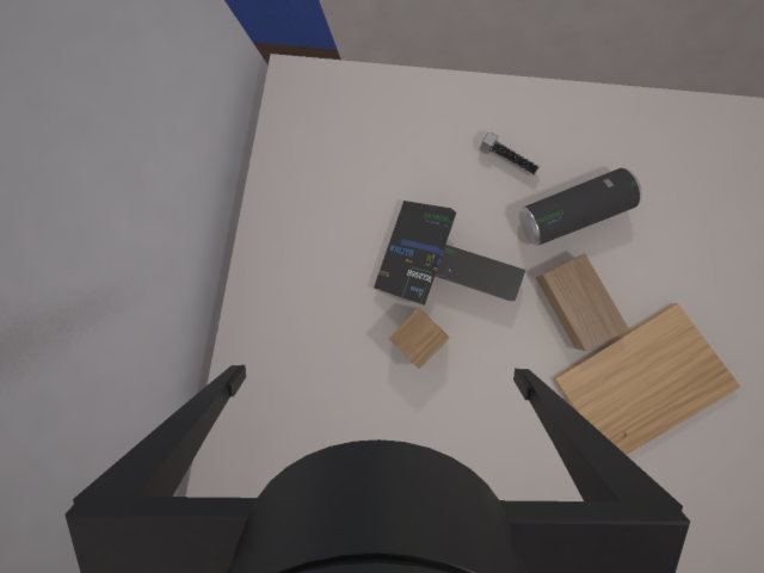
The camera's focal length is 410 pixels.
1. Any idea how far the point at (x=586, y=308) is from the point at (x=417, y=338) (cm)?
21
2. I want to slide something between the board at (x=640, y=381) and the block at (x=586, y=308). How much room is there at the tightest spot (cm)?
1
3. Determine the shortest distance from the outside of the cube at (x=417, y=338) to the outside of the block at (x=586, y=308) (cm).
14
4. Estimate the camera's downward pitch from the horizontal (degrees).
81
